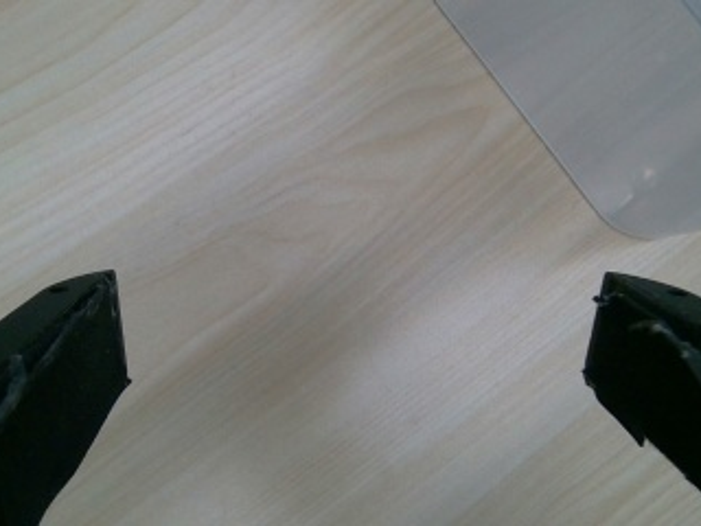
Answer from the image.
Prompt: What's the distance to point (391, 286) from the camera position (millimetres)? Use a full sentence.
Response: Point (391, 286) lies at roughly 208 mm from the camera.

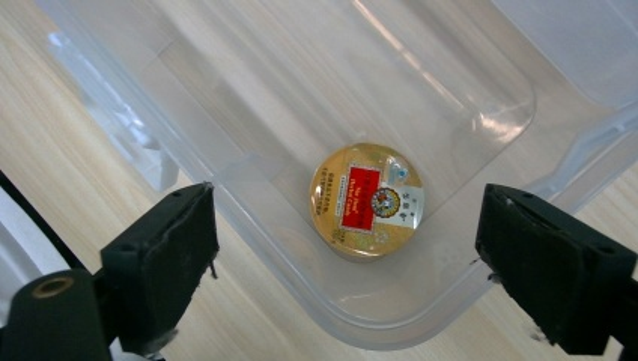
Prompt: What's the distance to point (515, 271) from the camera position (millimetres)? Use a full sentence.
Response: Point (515, 271) lies at roughly 81 mm from the camera.

